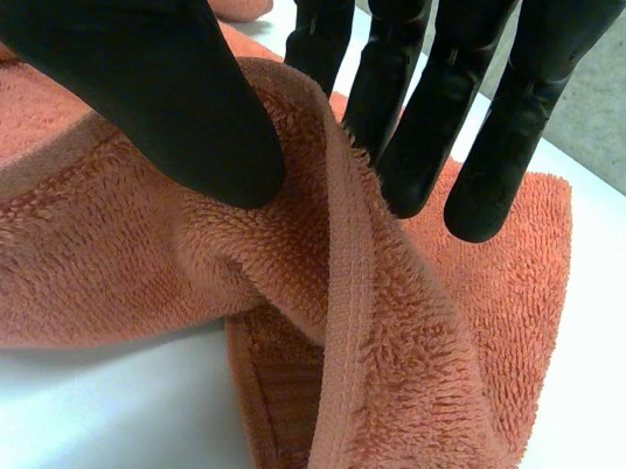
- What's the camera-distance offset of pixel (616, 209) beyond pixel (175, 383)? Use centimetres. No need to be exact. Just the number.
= 33
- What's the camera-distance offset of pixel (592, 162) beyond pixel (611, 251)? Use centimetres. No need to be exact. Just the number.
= 15
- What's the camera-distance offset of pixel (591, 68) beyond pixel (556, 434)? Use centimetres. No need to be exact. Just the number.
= 30
